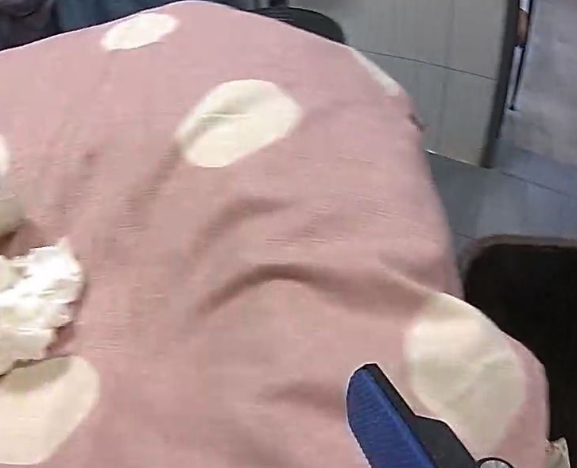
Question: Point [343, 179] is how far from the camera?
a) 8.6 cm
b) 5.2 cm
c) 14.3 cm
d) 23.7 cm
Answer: d

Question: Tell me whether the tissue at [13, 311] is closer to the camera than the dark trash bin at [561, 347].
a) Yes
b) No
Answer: a

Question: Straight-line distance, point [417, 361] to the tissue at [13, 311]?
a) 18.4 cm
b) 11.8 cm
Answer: a

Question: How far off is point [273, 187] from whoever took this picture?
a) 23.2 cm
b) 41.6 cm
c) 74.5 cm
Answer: a

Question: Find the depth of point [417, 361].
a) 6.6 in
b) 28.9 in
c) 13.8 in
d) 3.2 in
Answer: a

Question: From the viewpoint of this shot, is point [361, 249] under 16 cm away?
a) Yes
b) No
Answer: b

